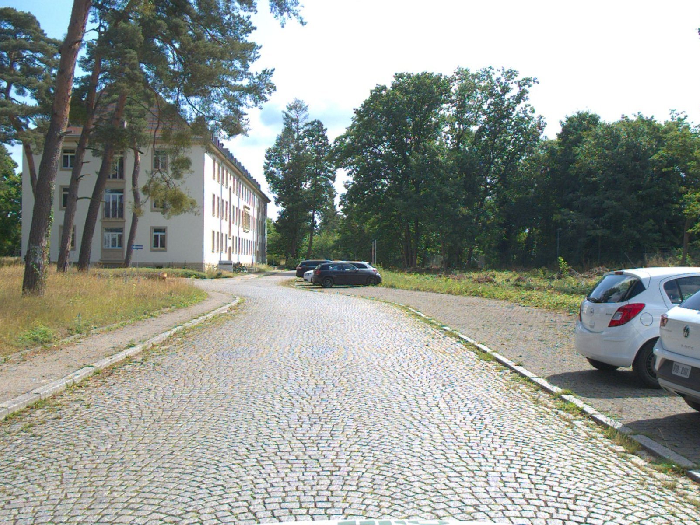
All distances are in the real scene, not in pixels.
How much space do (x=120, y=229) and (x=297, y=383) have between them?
60893 mm

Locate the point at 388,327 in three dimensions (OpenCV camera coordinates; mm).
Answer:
(966, 1526, 17561)

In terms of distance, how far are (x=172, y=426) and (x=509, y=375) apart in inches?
214

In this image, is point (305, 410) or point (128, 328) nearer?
point (305, 410)

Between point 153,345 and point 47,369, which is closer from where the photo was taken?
point 47,369

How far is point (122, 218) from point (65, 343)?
56.4 meters

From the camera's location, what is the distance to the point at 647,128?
76190 mm

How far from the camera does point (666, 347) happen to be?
23.9 ft

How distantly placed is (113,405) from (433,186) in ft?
236

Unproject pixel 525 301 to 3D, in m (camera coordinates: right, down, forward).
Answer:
(6.69, 1.43, 26.92)

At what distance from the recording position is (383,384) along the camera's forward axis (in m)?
9.09

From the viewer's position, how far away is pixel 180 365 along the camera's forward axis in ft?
35.0

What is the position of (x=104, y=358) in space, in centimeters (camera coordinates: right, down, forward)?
(-386, 143, 1115)

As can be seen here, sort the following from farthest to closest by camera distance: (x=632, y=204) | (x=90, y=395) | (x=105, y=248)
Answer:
(x=632, y=204) → (x=105, y=248) → (x=90, y=395)

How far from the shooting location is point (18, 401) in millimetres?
7823

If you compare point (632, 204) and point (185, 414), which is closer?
point (185, 414)

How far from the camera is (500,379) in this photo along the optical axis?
1015 centimetres

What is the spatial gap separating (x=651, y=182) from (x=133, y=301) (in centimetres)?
6980

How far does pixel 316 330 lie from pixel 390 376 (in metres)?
6.50

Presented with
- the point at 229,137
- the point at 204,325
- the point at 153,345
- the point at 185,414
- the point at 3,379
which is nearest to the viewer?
the point at 185,414

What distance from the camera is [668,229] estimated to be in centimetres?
7300

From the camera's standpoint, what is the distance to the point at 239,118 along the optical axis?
3598 centimetres

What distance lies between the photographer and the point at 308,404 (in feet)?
25.6
